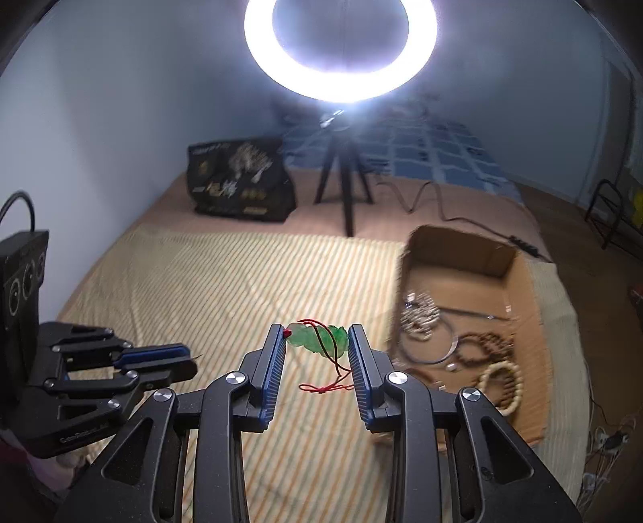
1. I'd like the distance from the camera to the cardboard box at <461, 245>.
29.7 cm
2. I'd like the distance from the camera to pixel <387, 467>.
16.8 cm
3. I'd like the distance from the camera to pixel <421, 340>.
25.5 cm
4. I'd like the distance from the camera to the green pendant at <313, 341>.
11.9 cm
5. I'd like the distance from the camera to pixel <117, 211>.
47.7 cm
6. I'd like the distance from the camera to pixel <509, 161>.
117.6 cm
